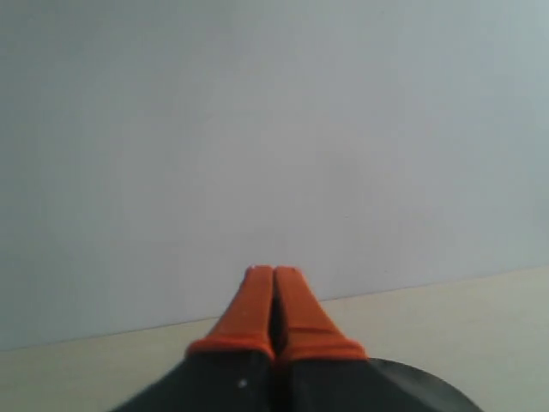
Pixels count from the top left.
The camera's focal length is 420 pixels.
Give me the range from the camera to the spot at pixel x=359, y=213.
A: 78.5cm
B: 43.6cm
Answer: A
Compare the depth of the spot at pixel x=87, y=323 and the spot at pixel x=419, y=375. Which is farther?
A: the spot at pixel x=419, y=375
B: the spot at pixel x=87, y=323
Answer: B
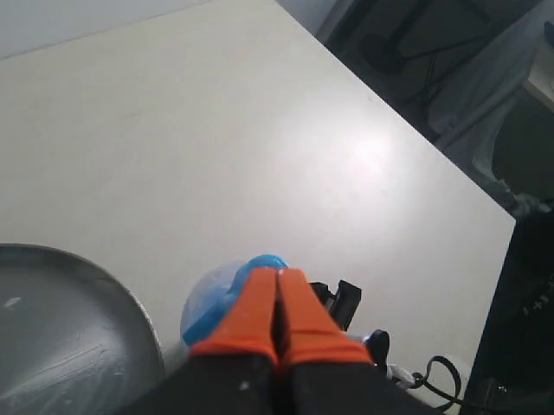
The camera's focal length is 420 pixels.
Give me the range from the camera to the spot at pixel x=533, y=309.
A: 283.1cm
B: 578.4cm
C: 1181.6cm
D: 138.6cm
Answer: D
Compare the depth of the spot at pixel x=209, y=135 and the spot at pixel x=470, y=47. Which is farther?
A: the spot at pixel x=470, y=47
B: the spot at pixel x=209, y=135
Answer: A
